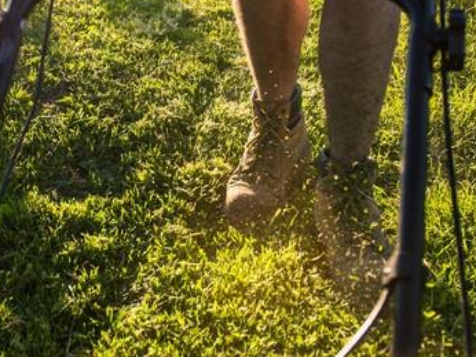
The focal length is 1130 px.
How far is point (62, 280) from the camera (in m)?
1.541
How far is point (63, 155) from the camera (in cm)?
189.2
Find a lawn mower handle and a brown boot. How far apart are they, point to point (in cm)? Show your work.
Lawn mower handle: pixel (420, 91), depth ≈ 90.8 cm
Brown boot: pixel (267, 160), depth ≈ 163.3 cm
Offset in the image plane ≈ 13.6 cm
Depth offset = 163.3 - 90.8 = 72.5 cm
Distance = √(offset in the image plane² + depth offset²) = √(13.6² + 72.5²) = 73.8 cm
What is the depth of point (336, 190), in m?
1.531
